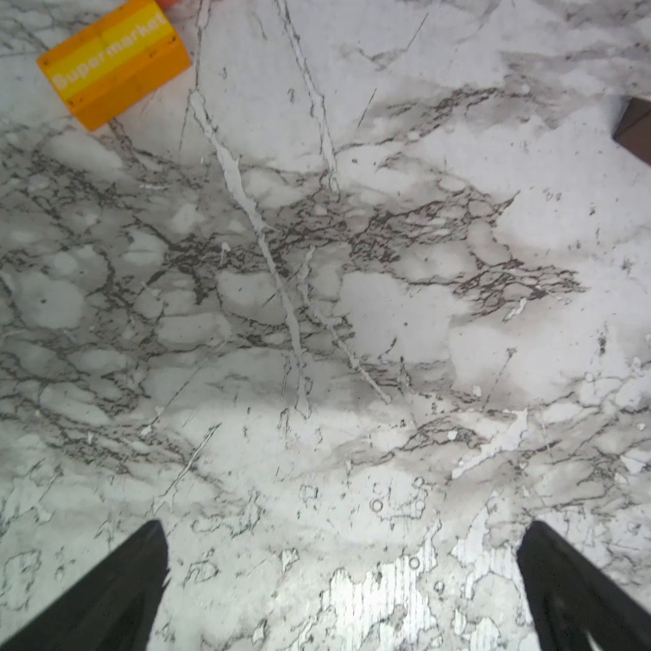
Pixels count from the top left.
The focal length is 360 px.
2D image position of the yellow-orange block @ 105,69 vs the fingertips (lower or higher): higher
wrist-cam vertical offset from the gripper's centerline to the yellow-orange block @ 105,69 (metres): 0.11 up
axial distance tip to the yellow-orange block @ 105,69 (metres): 0.13
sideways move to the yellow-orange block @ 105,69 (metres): 0.10 to the left
